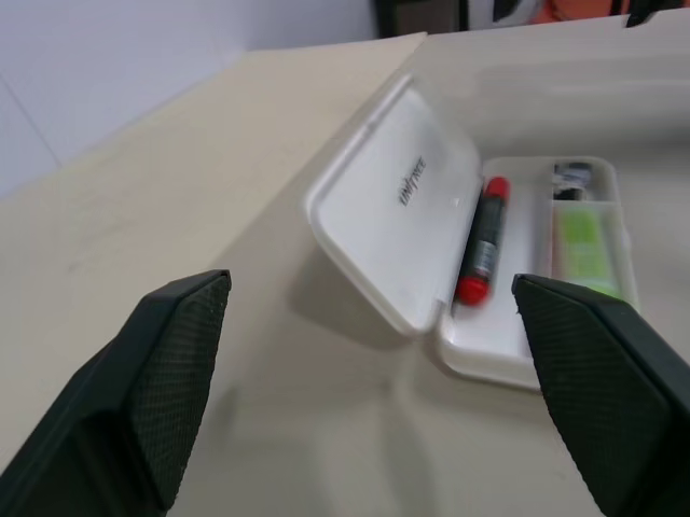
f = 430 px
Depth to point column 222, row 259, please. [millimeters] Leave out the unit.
336
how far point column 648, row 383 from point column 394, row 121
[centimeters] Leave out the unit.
21.7
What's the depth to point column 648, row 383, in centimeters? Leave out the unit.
6.0
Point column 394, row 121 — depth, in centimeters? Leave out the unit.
25.2
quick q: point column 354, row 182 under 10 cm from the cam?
No.
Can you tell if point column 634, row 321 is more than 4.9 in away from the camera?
No.
